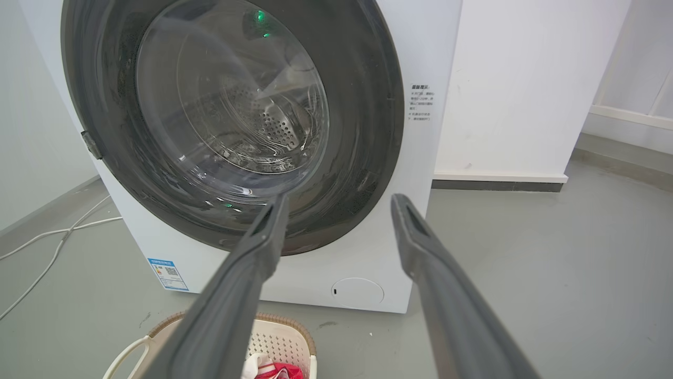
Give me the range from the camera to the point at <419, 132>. Approximately 36.3 cm.
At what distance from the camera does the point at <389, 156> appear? Approximately 34.0 cm.
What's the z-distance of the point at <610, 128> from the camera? Approximately 123.5 cm.
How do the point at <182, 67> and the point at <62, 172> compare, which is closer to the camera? The point at <182, 67>.
